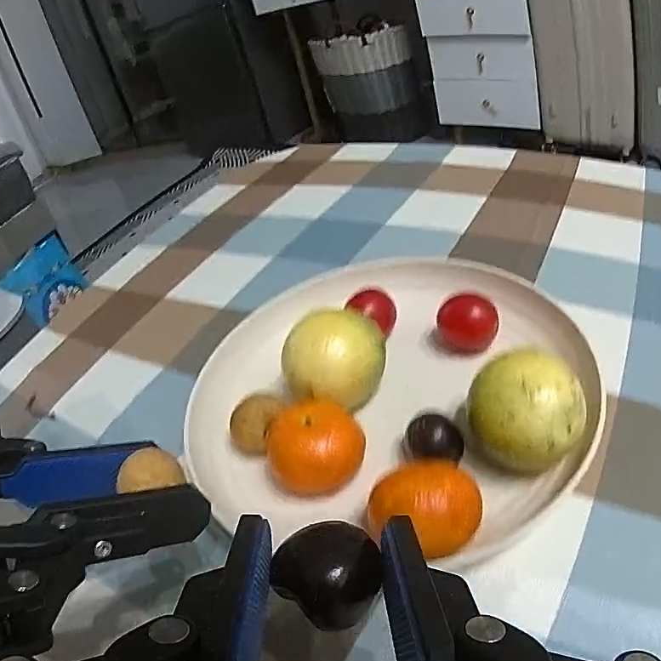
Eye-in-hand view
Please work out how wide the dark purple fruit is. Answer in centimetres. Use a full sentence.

In reality, the dark purple fruit is 2.6 cm wide.

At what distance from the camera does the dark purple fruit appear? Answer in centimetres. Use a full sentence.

The distance between the camera and the dark purple fruit comes out to 11.6 cm.

